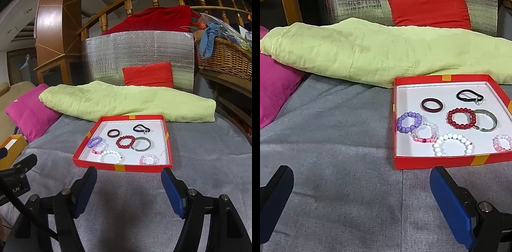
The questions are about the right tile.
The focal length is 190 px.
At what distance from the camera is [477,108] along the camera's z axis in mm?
389

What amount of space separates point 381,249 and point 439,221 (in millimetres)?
83

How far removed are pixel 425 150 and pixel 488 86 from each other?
294mm

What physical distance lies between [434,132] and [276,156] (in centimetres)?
30.9

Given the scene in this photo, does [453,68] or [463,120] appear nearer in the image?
[463,120]

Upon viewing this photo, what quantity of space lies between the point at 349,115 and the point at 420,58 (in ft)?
0.78

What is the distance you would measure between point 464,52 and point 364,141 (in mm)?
386

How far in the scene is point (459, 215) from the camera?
0.08 m

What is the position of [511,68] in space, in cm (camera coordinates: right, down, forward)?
(37.0, -15.5, 44.2)

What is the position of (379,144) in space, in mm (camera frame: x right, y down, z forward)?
(-12, 34, 346)

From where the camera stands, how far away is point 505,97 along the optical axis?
1.242 ft

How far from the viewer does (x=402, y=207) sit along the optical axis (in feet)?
0.81

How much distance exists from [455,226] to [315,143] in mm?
321

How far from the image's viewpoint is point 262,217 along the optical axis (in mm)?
65

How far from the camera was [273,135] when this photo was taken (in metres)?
0.37

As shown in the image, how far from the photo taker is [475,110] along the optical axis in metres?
0.37

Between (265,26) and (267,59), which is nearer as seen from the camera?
(267,59)

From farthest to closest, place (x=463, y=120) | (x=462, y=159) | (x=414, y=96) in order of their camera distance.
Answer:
(x=414, y=96)
(x=463, y=120)
(x=462, y=159)

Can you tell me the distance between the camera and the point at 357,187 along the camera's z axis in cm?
27.6

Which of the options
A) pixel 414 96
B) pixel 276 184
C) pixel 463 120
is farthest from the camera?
pixel 414 96

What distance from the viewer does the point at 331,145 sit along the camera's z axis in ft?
1.14

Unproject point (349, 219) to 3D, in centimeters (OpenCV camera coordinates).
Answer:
(-4.6, 12.8, 23.5)
